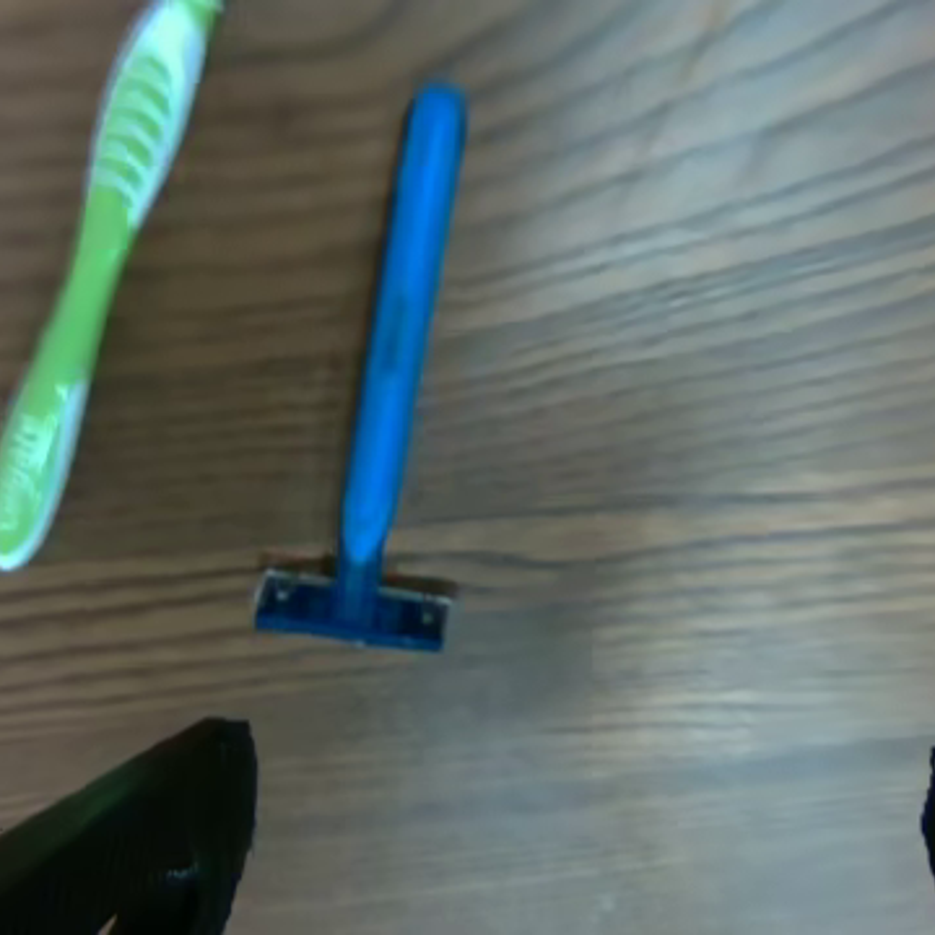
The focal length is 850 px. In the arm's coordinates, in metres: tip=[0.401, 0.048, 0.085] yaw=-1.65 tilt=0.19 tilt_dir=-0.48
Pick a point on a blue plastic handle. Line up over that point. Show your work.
Blue plastic handle: pixel (437, 125)
Where the gripper would land: (550, 498)
Offset right in the image ≈ -0.021 m
Offset up in the image ≈ 0.077 m
Image right, in the arm's axes = (cos(yaw), sin(yaw)) = (cos(-1.65), sin(-1.65)) = (-0.079, -0.997)
Image up, in the arm's axes = (-sin(yaw), cos(yaw)) = (0.997, -0.079)
Move = offset right · image right + offset up · image up = -0.021 · (-0.079, -0.997) + 0.077 · (0.997, -0.079) = (0.078, 0.015) m
Goal = tip + move = (0.401, 0.048) + (0.078, 0.015) = (0.479, 0.063) m
Distance to move = √(0.078² + 0.015²) = 0.079 m
Lined up to begin with (within 0.02 m)? 0.079 ≥ 0.02, so no
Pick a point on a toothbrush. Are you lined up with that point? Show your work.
Toothbrush: pixel (154, 74)
Where the gripper would land: (550, 498)
Offset right in the image ≈ -0.070 m
Offset up in the image ≈ 0.085 m
Image right, in the arm's axes = (cos(yaw), sin(yaw)) = (cos(-1.65), sin(-1.65)) = (-0.079, -0.997)
Image up, in the arm's axes = (-sin(yaw), cos(yaw)) = (0.997, -0.079)
Move = offset right · image right + offset up · image up = -0.070 · (-0.079, -0.997) + 0.085 · (0.997, -0.079) = (0.090, 0.063) m
Goal = tip + move = (0.401, 0.048) + (0.090, 0.063) = (0.491, 0.111) m
Distance to move = √(0.090² + 0.063²) = 0.110 m
Lined up (within 0.02 m)? 0.110 ≥ 0.02, so no
